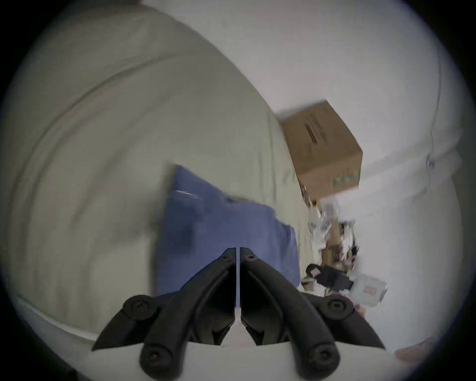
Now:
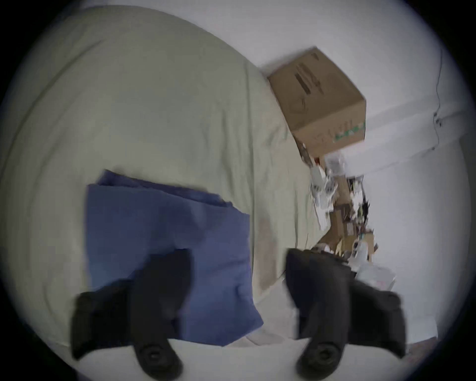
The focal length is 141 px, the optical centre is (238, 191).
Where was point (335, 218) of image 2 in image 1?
[326, 257]
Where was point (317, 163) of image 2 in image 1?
[315, 205]
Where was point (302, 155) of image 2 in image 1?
[303, 196]
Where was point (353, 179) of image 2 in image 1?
[345, 224]
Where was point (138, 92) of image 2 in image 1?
[212, 118]
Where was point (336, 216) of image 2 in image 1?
[327, 254]
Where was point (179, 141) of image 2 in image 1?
[238, 166]
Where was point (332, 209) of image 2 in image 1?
[324, 247]
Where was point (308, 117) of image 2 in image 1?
[312, 163]
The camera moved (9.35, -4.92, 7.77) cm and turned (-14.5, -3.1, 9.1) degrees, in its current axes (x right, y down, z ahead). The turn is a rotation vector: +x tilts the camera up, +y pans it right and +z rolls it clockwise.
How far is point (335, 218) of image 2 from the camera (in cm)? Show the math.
Same point in image 1: (326, 257)
Lens distortion: too large to triangulate
Depth by eye ~ 109.1 cm
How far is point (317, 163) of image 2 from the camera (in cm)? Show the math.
Same point in image 1: (315, 205)
Lens distortion: too large to triangulate
Depth by eye ~ 108.1 cm
